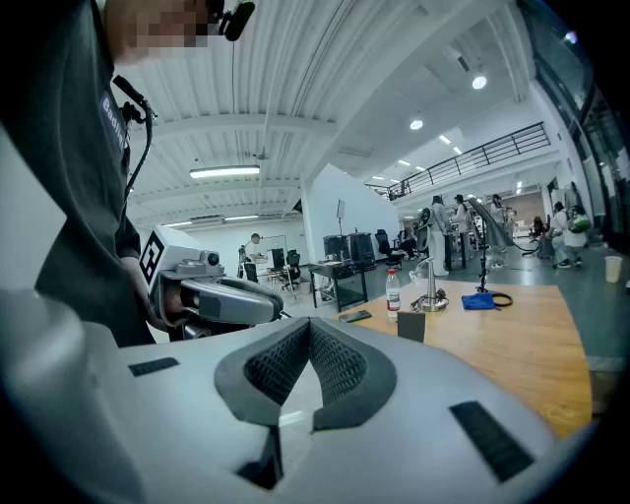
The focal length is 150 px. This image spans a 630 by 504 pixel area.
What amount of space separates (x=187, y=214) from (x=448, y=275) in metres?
7.046

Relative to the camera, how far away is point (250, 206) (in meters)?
4.659

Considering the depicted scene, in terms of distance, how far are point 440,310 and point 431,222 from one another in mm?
2287

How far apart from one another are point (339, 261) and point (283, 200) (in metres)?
3.320

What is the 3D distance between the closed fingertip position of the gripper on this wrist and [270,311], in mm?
46

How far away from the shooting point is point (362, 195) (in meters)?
4.316

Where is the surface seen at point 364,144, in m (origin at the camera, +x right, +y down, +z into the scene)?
(1.430, -3.034, 3.666)

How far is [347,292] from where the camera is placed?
2.374 metres

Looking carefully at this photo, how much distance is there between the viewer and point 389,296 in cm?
63.3

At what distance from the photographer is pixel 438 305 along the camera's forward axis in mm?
569

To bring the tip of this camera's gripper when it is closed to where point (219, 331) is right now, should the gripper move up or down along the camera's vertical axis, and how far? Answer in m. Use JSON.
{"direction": "down", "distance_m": 0.049}

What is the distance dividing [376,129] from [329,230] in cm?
296.9

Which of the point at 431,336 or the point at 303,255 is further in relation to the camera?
the point at 303,255

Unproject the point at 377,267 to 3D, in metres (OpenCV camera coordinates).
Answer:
(1.747, 0.512, 3.976)

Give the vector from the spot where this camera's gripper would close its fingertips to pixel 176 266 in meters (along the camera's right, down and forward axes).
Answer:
(-0.151, -0.033, 0.026)

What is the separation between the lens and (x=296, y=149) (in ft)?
7.998

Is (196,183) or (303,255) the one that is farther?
(303,255)

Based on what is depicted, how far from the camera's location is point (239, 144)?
77.56 inches

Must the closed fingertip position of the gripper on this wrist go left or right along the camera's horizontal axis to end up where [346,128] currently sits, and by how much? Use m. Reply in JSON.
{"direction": "right", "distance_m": 0.442}

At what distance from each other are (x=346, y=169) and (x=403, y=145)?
2025 mm

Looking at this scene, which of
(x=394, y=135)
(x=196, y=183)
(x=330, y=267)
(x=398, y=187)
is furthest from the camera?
(x=398, y=187)

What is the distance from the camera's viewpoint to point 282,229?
505.0 centimetres

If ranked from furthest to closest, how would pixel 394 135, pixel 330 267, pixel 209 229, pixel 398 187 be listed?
pixel 398 187, pixel 209 229, pixel 394 135, pixel 330 267

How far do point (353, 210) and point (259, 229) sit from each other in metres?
3.120

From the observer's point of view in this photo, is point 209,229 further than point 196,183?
Yes

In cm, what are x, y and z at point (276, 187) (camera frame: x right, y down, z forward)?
(-99.2, -156.2, 355.1)

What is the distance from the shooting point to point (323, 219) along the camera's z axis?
380.9cm
